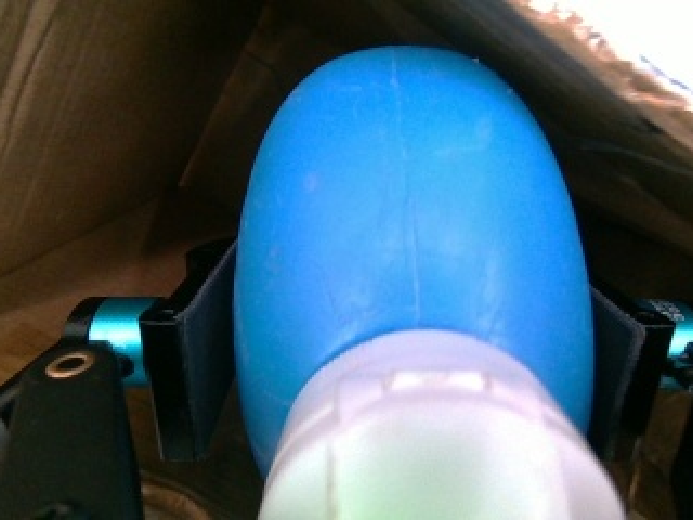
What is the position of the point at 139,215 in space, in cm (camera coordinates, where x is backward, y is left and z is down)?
(-16.5, 7.3, -1.6)

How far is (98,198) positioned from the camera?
129 millimetres

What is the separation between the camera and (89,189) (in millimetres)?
120

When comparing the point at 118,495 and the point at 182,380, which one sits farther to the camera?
the point at 182,380

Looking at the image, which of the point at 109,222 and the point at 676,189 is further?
the point at 109,222

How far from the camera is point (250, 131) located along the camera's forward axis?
21.2cm

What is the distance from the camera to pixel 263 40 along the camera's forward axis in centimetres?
20.2

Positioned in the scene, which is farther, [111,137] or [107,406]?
[111,137]

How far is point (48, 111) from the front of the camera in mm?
83

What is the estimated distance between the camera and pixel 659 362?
7.3 cm

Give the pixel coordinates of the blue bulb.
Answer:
(408, 237)

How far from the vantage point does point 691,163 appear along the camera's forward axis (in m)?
0.06

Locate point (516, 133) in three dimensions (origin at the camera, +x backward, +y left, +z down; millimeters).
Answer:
(-73, -26, -20)

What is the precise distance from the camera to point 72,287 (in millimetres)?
111

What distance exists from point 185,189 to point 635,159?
183 millimetres

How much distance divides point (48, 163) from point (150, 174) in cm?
7.5

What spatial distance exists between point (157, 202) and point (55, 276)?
7.9cm

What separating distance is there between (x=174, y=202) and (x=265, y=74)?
69 millimetres
